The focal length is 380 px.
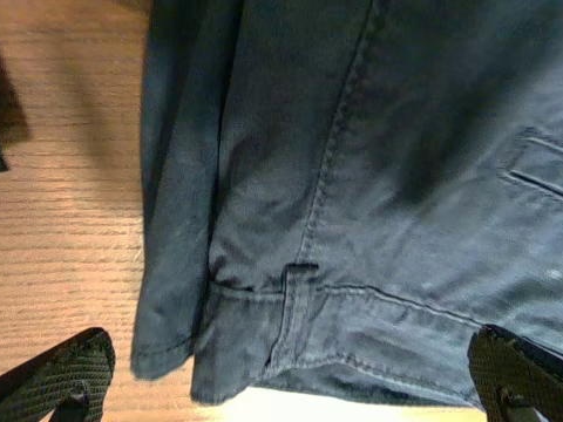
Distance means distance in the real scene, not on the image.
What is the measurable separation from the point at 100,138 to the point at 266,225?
6.4 centimetres

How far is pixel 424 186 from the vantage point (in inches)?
4.43

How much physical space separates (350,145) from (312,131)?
12mm

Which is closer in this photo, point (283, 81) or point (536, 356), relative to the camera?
point (536, 356)

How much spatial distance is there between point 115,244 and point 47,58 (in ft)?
0.212

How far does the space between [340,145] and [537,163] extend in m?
0.060

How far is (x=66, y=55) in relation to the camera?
0.118 m

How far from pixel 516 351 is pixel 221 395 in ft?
0.301

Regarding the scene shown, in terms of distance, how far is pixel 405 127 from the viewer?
109 mm

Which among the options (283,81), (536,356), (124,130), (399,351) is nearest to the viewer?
(536,356)

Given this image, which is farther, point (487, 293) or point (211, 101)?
point (487, 293)

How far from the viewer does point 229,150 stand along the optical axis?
112mm

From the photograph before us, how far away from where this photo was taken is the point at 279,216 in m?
0.114

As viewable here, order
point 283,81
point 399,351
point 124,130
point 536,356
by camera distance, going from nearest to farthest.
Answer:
point 536,356 < point 283,81 < point 124,130 < point 399,351

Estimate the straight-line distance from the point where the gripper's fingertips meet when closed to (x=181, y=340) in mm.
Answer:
49

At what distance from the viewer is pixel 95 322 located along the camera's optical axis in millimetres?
153

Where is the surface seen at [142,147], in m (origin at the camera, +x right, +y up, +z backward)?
(-0.046, 0.021, -0.127)

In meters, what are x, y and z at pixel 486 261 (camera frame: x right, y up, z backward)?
(0.069, -0.017, -0.126)

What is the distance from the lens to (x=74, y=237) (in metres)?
0.139

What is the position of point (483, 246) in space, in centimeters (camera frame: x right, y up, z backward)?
(6.7, -1.2, -12.3)

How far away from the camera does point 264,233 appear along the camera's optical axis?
11.5cm

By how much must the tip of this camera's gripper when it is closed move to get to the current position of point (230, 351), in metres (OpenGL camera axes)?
(-0.018, -0.012, -0.028)

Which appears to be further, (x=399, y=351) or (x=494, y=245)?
(x=399, y=351)

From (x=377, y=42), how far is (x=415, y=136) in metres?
0.028

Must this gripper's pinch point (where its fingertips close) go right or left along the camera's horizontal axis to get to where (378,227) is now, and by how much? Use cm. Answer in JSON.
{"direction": "right", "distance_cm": 2.8}

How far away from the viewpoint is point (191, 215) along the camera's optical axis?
116 millimetres

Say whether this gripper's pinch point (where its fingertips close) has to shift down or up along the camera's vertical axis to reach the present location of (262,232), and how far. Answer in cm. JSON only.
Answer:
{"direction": "up", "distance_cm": 2.7}
